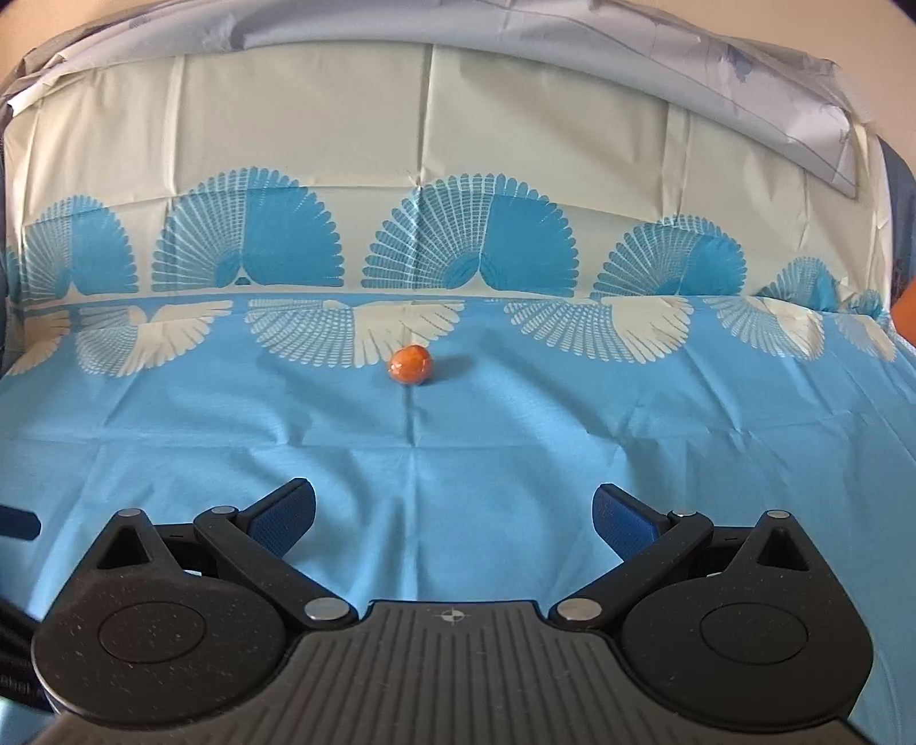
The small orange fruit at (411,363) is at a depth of 38 cm.
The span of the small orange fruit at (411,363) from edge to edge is 4 cm.
